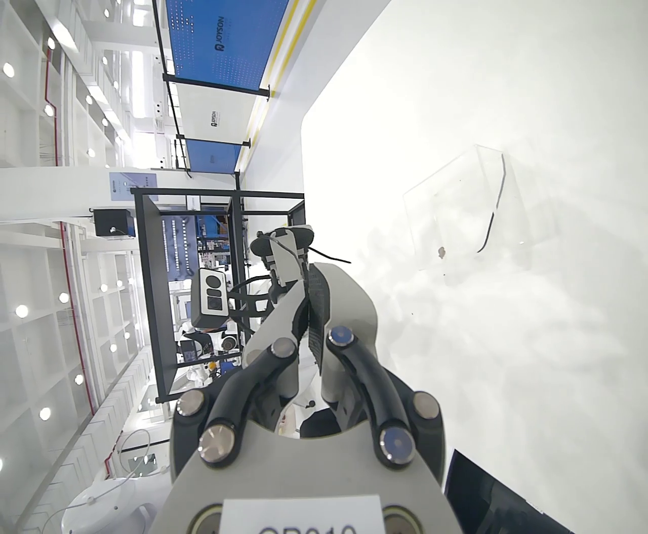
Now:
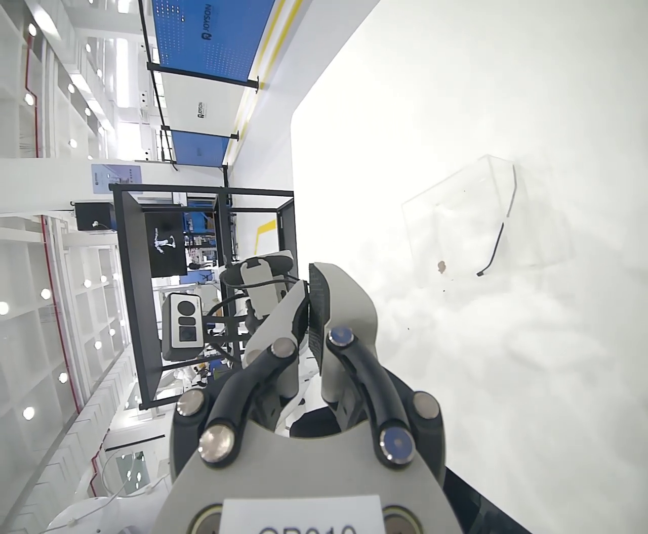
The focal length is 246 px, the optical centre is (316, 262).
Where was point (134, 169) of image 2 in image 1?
[150, 176]
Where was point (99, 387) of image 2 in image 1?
[113, 389]
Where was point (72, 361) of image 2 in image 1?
[88, 363]
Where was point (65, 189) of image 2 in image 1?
[84, 196]
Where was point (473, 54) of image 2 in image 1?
[465, 56]
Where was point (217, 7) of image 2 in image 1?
[229, 19]
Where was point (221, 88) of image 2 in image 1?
[234, 97]
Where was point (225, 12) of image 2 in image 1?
[236, 24]
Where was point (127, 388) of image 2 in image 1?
[140, 391]
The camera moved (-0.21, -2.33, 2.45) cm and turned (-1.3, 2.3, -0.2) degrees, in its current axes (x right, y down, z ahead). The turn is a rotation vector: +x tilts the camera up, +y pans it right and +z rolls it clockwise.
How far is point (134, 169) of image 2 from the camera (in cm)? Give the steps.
Match in image 1: (150, 176)
Lens distortion: small
With the camera's turn undone = (150, 176) rotated by (1.3, -2.3, 0.2) degrees = (134, 166)
Disparity in y = 166 − 169 = -3 px, too small to triangulate
Estimated depth ≈ 359.1 cm
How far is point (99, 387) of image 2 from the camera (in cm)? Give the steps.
Match in image 1: (113, 389)
Lens distortion: too large to triangulate
Estimated depth ≈ 387.4 cm
